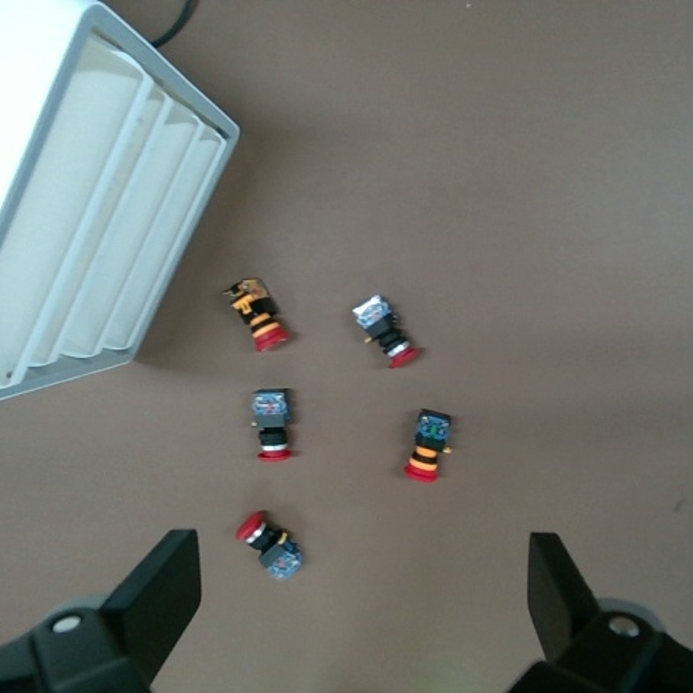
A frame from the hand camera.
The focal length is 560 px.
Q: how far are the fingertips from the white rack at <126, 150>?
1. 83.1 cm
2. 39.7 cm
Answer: 2. 39.7 cm
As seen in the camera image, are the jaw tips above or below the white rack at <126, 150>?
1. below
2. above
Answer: 1. below
